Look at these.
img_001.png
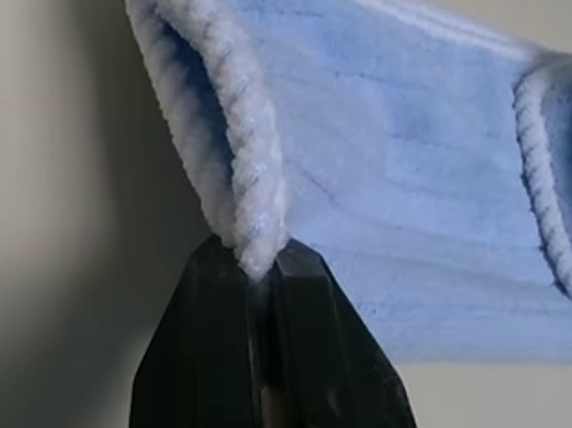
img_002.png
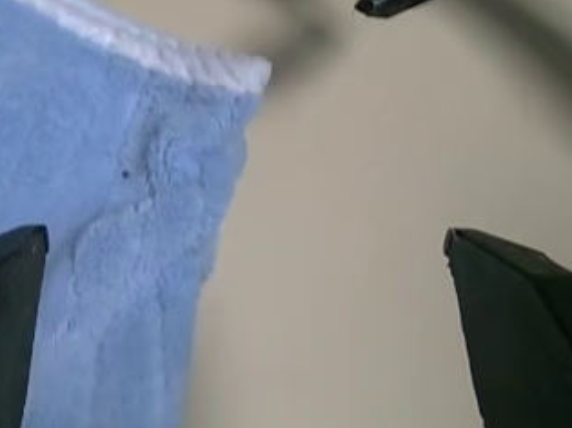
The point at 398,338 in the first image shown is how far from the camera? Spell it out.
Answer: Fourteen centimetres
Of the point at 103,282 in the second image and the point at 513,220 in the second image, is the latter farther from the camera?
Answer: Yes
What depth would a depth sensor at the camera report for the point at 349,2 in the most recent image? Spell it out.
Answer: Thirty-one centimetres
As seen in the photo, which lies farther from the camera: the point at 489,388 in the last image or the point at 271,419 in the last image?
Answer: The point at 271,419 in the last image
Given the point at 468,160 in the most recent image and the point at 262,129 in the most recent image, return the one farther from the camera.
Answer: The point at 468,160 in the most recent image
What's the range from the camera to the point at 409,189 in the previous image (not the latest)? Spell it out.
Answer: Fifteen centimetres
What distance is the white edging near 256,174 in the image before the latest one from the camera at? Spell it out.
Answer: Eleven centimetres
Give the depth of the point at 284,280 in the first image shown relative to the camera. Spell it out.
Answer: Ten centimetres
